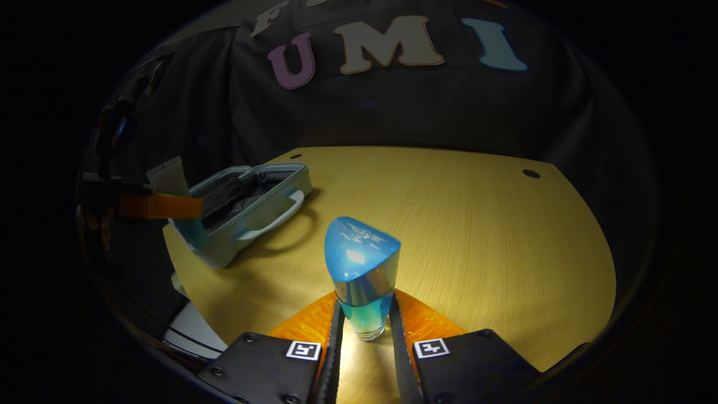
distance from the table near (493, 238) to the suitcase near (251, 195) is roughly 604 millimeters
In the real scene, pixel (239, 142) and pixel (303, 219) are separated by 991 millimeters, point to point.
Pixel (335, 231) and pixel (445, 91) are 676 millimeters apart.
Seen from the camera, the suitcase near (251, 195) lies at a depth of 517 millimeters.
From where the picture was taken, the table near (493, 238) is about 256 millimeters away.
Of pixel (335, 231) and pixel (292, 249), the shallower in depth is pixel (335, 231).
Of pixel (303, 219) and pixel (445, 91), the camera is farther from pixel (445, 91).
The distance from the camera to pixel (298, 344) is 60 millimeters.
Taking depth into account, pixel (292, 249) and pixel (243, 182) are 337 millimeters apart.
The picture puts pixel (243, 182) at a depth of 499 millimeters.
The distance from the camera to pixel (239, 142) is 995 millimeters.
